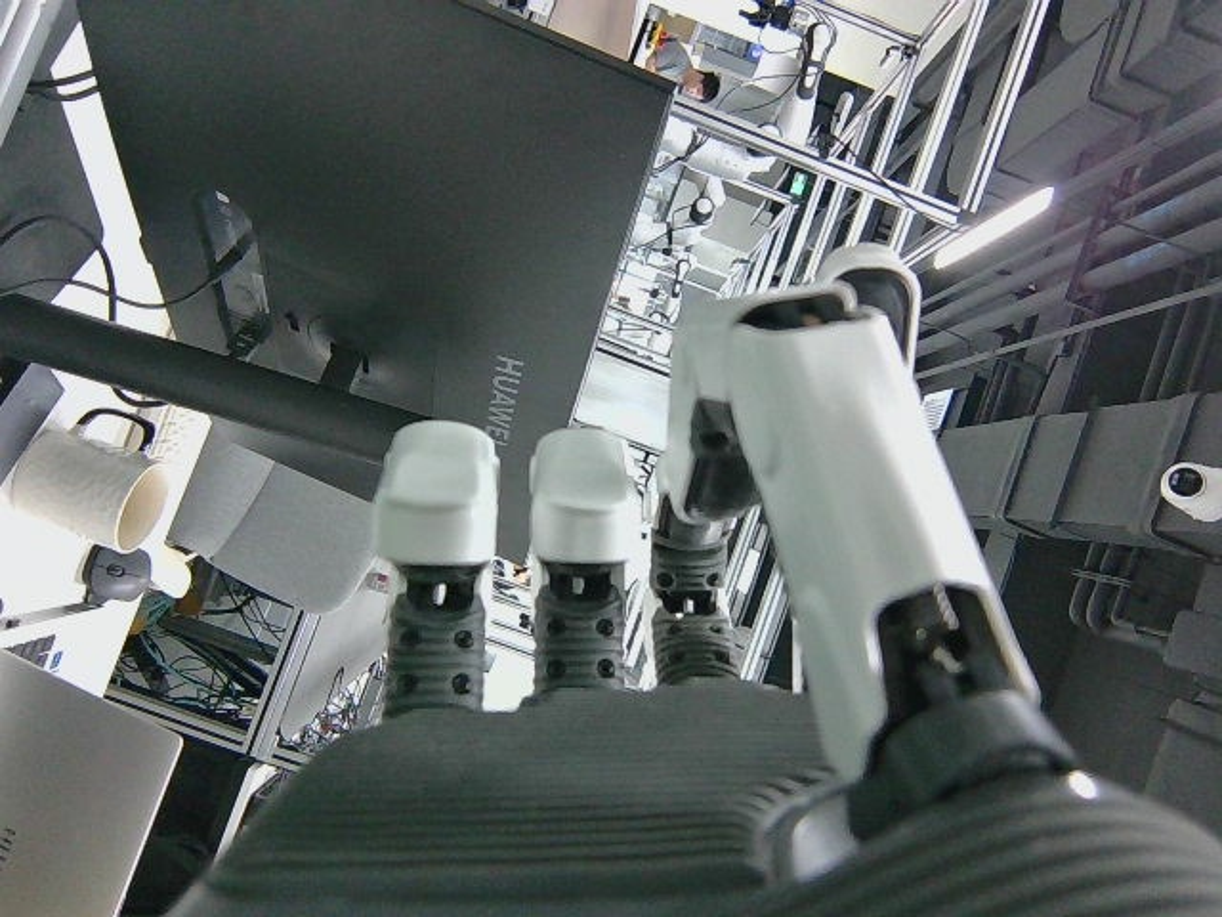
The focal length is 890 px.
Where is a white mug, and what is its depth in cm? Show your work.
Position in the image: (86, 488)
Endpoints: (32, 442), (165, 501)
Size in pixels = sqrt((165 - 32)^2 + (501 - 442)^2) = 145 px
Real size ≈ 11.8 cm
Depth = focal length * real size / size in pixels = 890 * 11.8 / 145 = 72.4 cm
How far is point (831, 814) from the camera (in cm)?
8.5
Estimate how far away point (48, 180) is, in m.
0.612
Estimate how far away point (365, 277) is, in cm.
55.5
